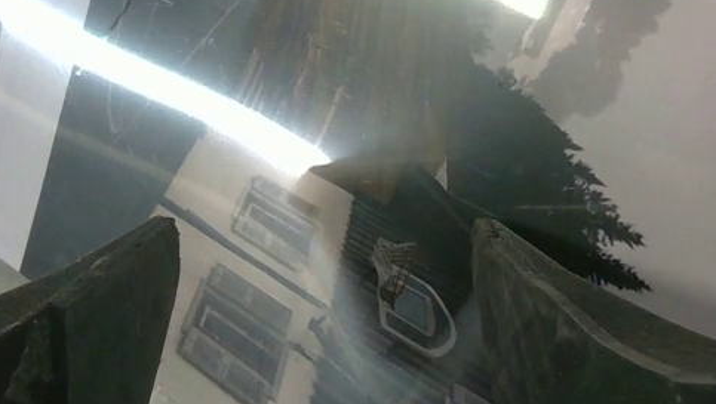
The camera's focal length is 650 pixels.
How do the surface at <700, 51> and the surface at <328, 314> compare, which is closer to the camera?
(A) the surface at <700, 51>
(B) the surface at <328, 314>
A
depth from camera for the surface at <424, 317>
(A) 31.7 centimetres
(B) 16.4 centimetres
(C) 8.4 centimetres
B
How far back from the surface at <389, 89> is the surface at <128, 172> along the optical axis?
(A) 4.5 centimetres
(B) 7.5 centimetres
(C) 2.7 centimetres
A
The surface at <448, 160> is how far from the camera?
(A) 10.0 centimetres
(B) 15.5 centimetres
B
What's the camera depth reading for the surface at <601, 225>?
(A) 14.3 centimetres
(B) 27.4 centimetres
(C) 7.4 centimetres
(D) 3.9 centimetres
A
